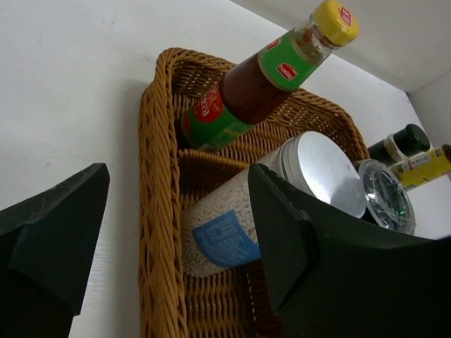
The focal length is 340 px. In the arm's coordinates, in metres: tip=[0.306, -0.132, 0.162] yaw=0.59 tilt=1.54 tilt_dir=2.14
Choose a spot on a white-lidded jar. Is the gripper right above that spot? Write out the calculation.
White-lidded jar: pixel (218, 232)
Going straight down, the gripper lands at: (77, 261)
Error right in the image ≈ 0.072 m
Error up in the image ≈ 0.011 m
Image right, in the arm's axes = (cos(yaw), sin(yaw)) = (cos(0.59), sin(0.59)) = (0.831, 0.556)
Image up, in the arm's axes = (-sin(yaw), cos(yaw)) = (-0.556, 0.831)
Move = error right × image right + error up × image up = 0.072 × (0.831, 0.556) + 0.011 × (-0.556, 0.831) = (0.054, 0.049) m
Goal = tip + move = (0.306, -0.132) + (0.054, 0.049) = (0.360, -0.083) m
Length of the move = √(0.054² + 0.049²) = 0.073 m
Lined up (within 0.02 m)? 0.073 ≥ 0.02, so no
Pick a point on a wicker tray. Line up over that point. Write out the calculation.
Wicker tray: pixel (225, 303)
Going straight down, the gripper lands at: (77, 261)
Error right in the image ≈ 0.128 m
Error up in the image ≈ -0.017 m
Image right, in the arm's axes = (cos(yaw), sin(yaw)) = (cos(0.59), sin(0.59)) = (0.831, 0.556)
Image up, in the arm's axes = (-sin(yaw), cos(yaw)) = (-0.556, 0.831)
Move = error right × image right + error up × image up = 0.128 × (0.831, 0.556) + (-0.017) × (-0.556, 0.831) = (0.116, 0.057) m
Goal = tip + move = (0.306, -0.132) + (0.116, 0.057) = (0.422, -0.075) m
Length of the move = √(0.116² + 0.057²) = 0.129 m
Lined up to begin with (within 0.02 m)? 0.129 ≥ 0.02, so no
